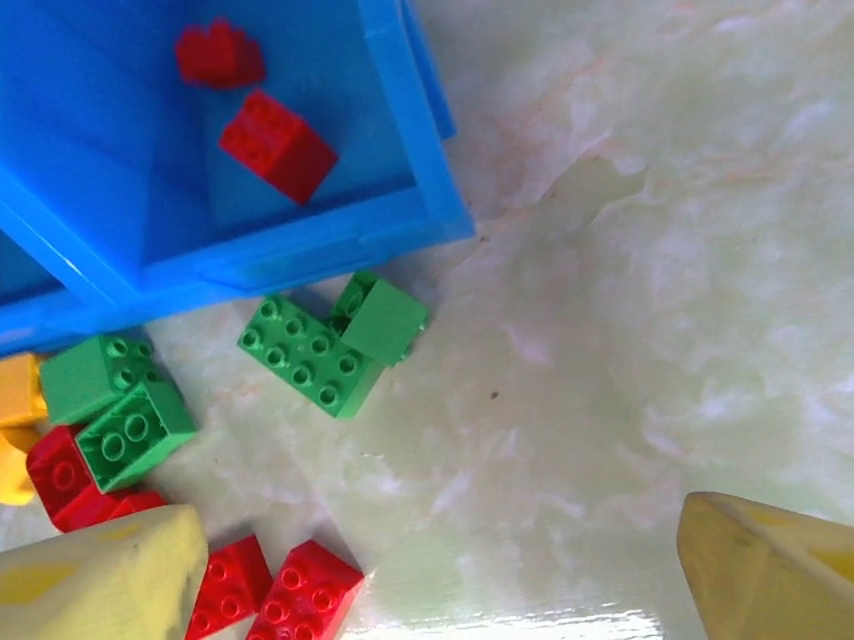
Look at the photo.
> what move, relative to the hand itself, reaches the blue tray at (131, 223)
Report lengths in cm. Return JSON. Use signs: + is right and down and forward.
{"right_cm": -13.0, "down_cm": -1.8, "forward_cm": 14.9}
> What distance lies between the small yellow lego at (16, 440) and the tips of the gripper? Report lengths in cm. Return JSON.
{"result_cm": 29.1}
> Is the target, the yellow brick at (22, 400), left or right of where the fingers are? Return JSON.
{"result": "left"}
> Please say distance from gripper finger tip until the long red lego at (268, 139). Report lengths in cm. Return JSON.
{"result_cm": 19.6}
